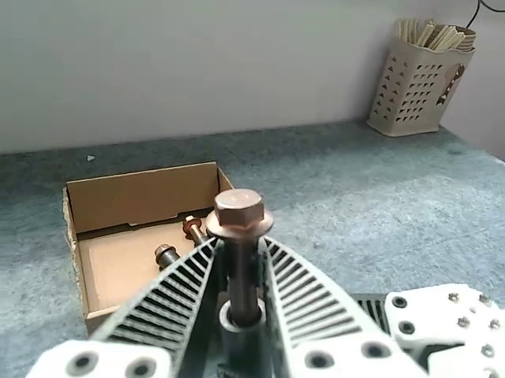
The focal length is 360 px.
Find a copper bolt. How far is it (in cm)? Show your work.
Position in the image: (239, 214)
Edge pixels: (239, 189), (239, 326)
Span in the image = 326 - 189 = 137 px
Actual span ≈ 4.8 cm
Depth = focal length * actual span / span in the image = 360 * 4.8 / 137 = 12.6 cm
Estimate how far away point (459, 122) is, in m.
0.831
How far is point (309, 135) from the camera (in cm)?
60.5
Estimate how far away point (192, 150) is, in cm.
50.7
